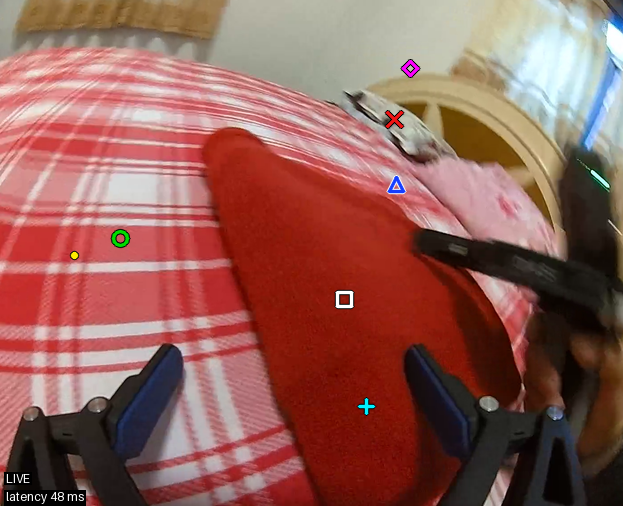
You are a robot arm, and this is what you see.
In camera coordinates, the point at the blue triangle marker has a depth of 477 mm.
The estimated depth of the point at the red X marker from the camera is 894 mm.
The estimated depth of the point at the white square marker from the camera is 117 mm.
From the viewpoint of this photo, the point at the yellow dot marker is 100 mm away.
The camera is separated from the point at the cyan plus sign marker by 89 mm.
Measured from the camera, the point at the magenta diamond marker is 1161 mm away.
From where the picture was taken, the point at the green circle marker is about 124 mm away.
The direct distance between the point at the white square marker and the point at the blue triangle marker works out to 413 mm.
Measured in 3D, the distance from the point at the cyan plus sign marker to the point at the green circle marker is 147 mm.
